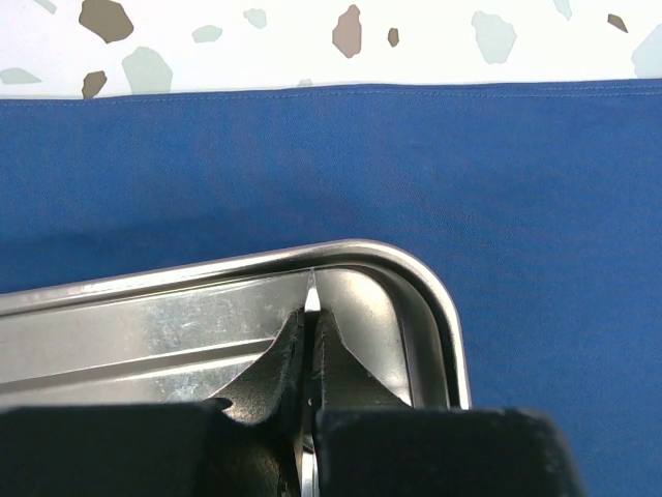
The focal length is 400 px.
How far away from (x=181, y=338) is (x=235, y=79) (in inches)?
3.97

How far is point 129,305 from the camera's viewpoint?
148 mm

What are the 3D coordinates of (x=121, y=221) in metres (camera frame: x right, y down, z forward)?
(-0.079, -0.011, 0.146)

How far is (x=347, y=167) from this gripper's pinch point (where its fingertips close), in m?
0.057

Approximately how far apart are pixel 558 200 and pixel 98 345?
0.183 meters

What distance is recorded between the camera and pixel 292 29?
0.517 feet

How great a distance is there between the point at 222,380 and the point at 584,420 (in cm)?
13.9

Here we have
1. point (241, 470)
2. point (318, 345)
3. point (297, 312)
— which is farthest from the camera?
point (297, 312)

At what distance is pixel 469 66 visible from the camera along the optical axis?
6.30 inches

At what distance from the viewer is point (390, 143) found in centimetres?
15.2

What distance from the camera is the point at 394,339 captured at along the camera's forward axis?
0.148 metres

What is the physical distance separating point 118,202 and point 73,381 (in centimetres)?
6.8

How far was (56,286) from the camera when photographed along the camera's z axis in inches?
5.48

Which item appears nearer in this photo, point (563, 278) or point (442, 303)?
point (442, 303)

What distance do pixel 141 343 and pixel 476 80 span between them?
16.4 cm

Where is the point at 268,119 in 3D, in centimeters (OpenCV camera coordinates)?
(-2.6, -4.9, 15.0)

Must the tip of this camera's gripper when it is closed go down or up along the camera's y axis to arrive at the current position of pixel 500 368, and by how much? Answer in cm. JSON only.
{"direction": "down", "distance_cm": 2.0}

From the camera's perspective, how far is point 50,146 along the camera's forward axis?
146mm

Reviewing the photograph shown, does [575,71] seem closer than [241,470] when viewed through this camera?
No

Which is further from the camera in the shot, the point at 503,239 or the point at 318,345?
the point at 503,239

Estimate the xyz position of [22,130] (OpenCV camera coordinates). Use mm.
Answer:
(-115, -44, 145)

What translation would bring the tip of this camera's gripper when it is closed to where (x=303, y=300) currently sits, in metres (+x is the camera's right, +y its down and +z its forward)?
(-0.004, -0.006, 0.001)

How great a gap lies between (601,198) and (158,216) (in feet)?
0.553

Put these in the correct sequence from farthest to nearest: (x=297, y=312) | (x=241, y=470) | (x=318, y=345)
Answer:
1. (x=297, y=312)
2. (x=318, y=345)
3. (x=241, y=470)

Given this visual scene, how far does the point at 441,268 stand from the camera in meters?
0.153

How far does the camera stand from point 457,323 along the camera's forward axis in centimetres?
12.0

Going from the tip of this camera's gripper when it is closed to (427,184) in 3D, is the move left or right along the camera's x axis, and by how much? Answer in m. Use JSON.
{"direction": "right", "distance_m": 0.042}
